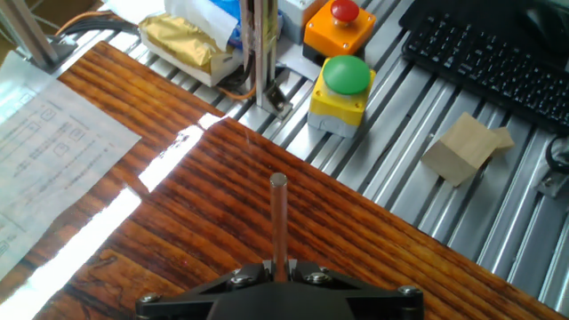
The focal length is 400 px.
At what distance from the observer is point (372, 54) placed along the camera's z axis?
0.633 metres

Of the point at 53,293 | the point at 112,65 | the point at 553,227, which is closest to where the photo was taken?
the point at 53,293

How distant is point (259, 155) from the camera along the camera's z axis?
536 mm

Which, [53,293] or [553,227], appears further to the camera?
[553,227]

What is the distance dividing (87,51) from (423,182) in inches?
20.34

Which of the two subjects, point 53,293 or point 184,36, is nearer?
point 53,293

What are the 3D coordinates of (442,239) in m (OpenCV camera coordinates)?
(0.193, 0.103, 0.501)

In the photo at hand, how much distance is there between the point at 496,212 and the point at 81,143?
0.547 m

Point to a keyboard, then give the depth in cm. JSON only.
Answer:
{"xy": [481, 53], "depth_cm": 62.0}

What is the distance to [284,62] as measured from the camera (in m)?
0.609

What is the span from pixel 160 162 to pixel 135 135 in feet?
0.176

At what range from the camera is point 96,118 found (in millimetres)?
545

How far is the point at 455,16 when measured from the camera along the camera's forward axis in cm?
67.0

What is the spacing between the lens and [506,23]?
2.198 ft

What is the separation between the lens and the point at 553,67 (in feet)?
2.023

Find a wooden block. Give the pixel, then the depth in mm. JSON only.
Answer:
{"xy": [467, 146], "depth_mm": 499}

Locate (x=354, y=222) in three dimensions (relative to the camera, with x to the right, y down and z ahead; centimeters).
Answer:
(8.4, 8.3, 50.2)

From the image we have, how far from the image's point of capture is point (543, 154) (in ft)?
1.864

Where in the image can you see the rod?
[277, 218]

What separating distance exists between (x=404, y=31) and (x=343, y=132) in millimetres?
234

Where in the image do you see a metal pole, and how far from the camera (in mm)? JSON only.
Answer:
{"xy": [260, 49], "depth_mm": 472}
